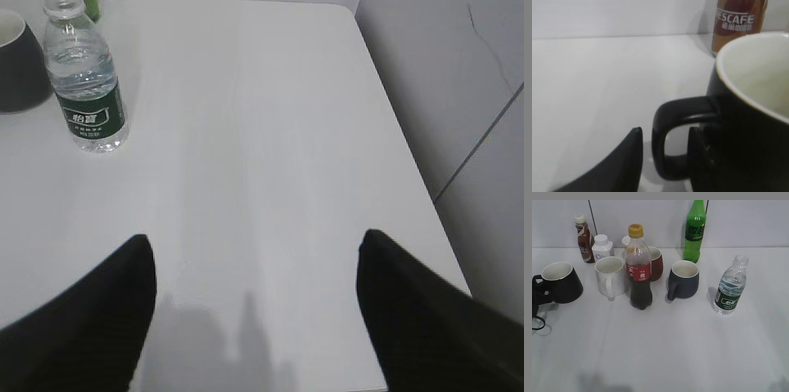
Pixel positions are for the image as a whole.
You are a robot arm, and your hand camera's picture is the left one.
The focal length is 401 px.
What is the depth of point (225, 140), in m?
0.446
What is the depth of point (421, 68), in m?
0.500
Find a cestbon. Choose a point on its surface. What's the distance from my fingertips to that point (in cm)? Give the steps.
Where the fingertips would meet: pixel (259, 265), depth ≈ 12.1 cm
Cestbon: pixel (83, 78), depth ≈ 34.6 cm
Ahead = object depth - fingertip depth = 34.6 - 12.1 = 22.5 cm
Right of the fingertips ≈ -15.3 cm
Down from the fingertips ≈ -11.3 cm
Total distance = √(ahead² + right² + down²) = √(22.5² + (-15.3)² + (-11.3)²) = 29.5 cm
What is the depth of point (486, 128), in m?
0.387
